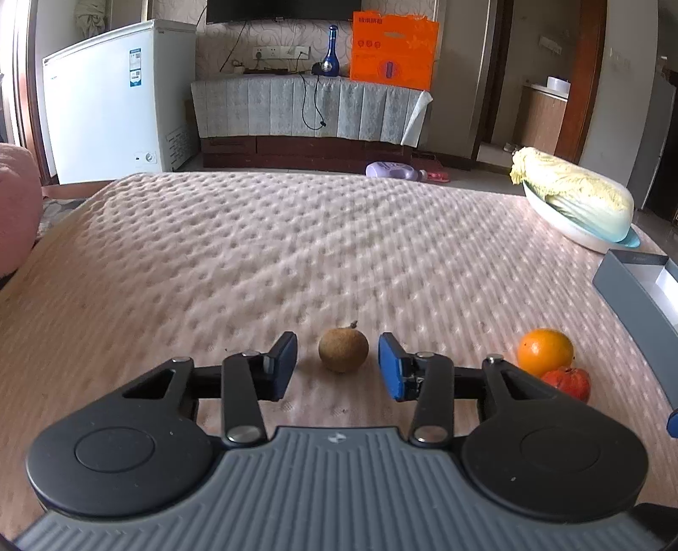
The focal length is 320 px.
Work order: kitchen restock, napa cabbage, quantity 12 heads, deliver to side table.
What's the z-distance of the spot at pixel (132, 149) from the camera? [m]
The spot at pixel (132, 149) sits about 1.29 m away.
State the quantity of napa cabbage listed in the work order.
12 heads
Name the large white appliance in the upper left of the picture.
A chest freezer
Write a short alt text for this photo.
A robot gripper reaches toward a small round brown fruit on a quilted surface in a home.
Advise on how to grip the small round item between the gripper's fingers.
Close gently around its middle
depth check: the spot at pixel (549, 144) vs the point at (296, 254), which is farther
The spot at pixel (549, 144) is the farther one.
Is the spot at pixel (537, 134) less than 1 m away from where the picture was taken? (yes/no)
no
